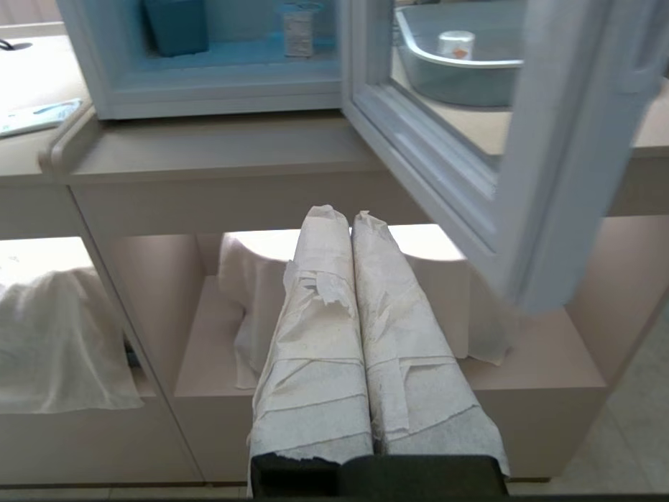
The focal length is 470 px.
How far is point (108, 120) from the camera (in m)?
0.673
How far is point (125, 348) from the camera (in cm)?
93.0
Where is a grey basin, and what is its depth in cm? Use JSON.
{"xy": [443, 75], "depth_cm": 63.8}
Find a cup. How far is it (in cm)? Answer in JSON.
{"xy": [455, 44], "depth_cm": 65.7}
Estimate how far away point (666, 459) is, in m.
1.138
